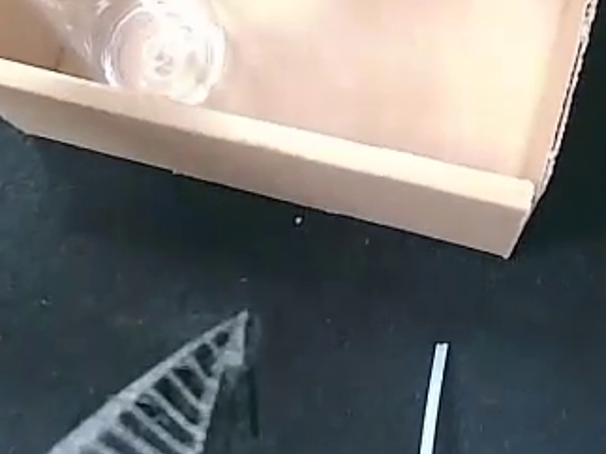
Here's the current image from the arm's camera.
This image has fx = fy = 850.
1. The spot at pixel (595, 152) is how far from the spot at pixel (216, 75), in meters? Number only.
0.112
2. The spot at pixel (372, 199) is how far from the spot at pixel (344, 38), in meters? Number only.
0.064
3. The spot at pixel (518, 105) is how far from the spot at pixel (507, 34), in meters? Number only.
0.022
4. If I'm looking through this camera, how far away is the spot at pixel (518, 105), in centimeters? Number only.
23.8
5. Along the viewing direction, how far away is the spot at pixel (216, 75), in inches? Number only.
10.1
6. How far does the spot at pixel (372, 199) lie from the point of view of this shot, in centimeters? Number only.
21.4
